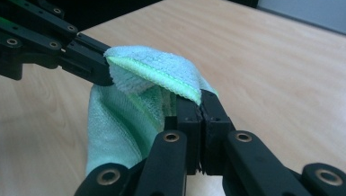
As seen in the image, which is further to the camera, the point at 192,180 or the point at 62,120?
the point at 62,120

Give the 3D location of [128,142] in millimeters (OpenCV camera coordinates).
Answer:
(-35, 35, 155)

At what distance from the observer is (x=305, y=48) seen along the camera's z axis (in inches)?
14.10

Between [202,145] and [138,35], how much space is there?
0.406m

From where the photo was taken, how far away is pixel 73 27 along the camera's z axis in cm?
16.6

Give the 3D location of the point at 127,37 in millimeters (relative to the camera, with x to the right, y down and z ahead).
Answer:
(-103, -137, 439)

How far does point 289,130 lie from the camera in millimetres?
241

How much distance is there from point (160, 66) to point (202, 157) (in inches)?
1.78

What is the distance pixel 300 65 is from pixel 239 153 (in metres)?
0.340

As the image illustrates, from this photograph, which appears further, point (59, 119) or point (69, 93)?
point (69, 93)

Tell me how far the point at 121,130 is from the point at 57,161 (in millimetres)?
143

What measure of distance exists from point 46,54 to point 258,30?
41.1 cm

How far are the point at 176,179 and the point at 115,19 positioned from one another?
53.4 cm

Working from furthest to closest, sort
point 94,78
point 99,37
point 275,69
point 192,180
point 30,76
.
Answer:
1. point 99,37
2. point 30,76
3. point 275,69
4. point 192,180
5. point 94,78

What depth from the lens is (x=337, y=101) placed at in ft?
0.875

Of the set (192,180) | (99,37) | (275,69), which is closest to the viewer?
(192,180)

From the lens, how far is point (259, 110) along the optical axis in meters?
0.266

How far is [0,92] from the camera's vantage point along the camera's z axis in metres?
0.340

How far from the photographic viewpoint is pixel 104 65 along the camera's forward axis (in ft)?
0.459

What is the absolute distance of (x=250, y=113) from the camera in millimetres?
265

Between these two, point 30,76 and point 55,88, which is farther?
point 30,76

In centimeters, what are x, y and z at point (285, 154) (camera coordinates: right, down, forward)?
(12.9, 6.5, 22.0)

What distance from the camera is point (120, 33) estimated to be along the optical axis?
0.452m
